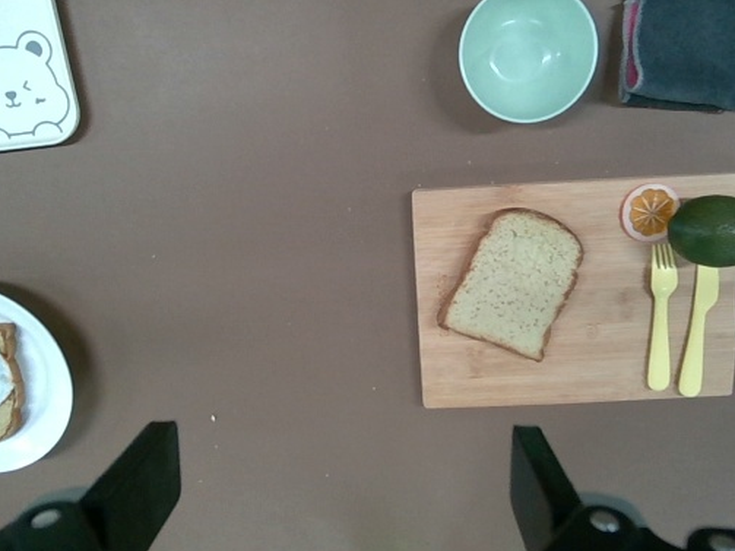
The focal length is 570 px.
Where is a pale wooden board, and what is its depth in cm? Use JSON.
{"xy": [596, 348], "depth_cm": 58.6}
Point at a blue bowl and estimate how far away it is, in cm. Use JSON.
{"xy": [528, 44], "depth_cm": 52.2}
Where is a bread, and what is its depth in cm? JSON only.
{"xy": [506, 303], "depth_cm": 57.8}
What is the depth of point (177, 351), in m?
0.62
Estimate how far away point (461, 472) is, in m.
0.64
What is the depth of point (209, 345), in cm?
61.9
